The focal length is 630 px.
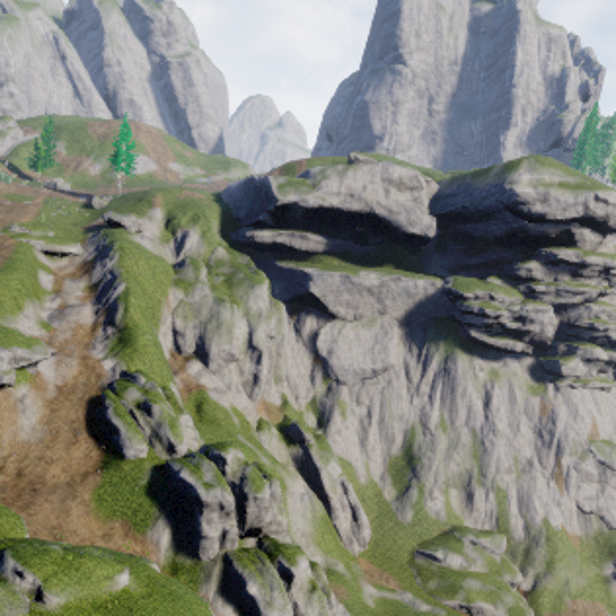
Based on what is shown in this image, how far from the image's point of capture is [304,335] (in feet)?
241

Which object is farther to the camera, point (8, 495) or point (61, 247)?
point (61, 247)

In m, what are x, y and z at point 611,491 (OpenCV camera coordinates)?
(33.68, 20.46, 73.37)

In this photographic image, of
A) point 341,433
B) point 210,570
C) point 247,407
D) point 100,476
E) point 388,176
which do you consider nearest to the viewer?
point 210,570

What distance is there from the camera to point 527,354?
255 ft

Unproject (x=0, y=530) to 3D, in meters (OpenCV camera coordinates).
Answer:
(-14.44, 10.44, 28.83)

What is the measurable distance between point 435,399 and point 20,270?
46624 mm

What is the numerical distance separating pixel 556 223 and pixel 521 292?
345 inches

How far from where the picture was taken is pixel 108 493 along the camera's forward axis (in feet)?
131

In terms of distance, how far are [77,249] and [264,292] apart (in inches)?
808

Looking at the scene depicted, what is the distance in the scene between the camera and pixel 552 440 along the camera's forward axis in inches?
2903

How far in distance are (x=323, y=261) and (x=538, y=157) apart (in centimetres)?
2855

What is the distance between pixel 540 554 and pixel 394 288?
31.7 m

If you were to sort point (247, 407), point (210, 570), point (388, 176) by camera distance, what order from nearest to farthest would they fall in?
point (210, 570)
point (247, 407)
point (388, 176)

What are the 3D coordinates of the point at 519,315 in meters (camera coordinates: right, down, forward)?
(23.86, 0.79, 73.21)

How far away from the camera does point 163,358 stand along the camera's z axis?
53.3m

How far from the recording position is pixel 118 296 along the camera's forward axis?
54829mm

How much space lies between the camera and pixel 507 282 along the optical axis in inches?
2994

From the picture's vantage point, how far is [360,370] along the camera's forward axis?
72.2 m

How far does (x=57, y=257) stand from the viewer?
209 feet

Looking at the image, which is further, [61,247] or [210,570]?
[61,247]

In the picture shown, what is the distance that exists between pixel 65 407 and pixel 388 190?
45600 millimetres

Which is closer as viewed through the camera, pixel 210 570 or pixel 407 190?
pixel 210 570
